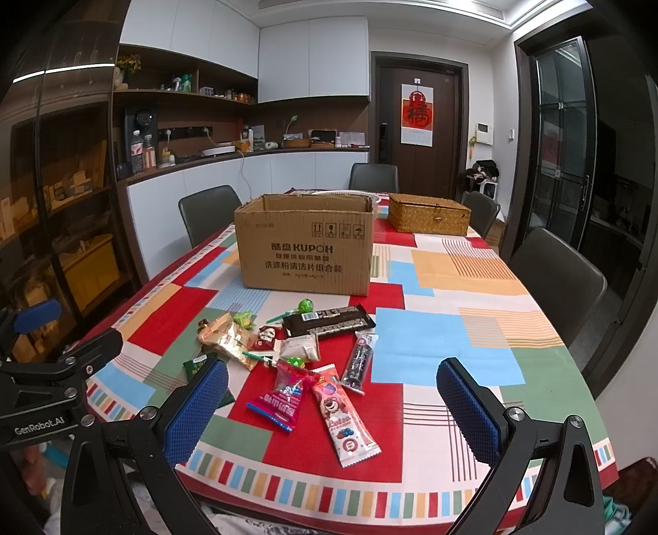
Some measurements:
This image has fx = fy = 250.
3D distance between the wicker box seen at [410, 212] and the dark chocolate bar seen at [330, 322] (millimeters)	504
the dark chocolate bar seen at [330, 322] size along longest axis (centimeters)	13
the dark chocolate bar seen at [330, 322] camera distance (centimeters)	36
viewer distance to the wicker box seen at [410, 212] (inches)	28
